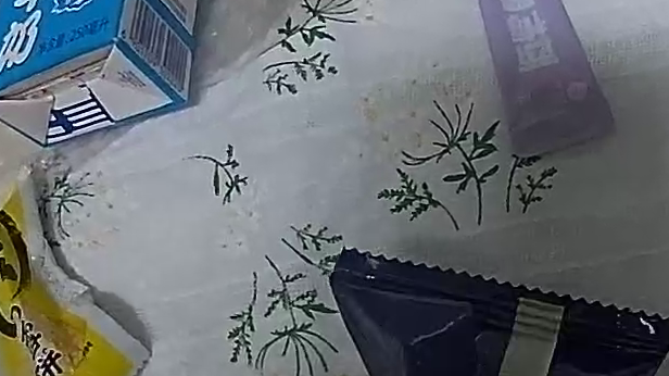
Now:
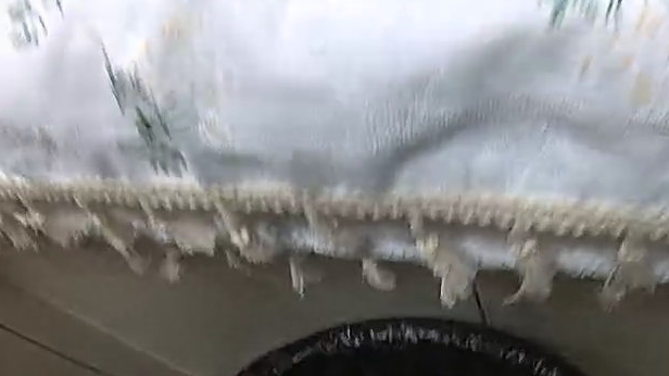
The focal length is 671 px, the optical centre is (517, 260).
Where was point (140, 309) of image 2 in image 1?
out of view
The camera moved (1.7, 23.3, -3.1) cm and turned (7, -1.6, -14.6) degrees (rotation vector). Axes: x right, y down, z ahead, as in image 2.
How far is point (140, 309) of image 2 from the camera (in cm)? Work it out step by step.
Same point in image 1: out of view, so can't triangulate
Depth by eye ≈ 50.7 cm
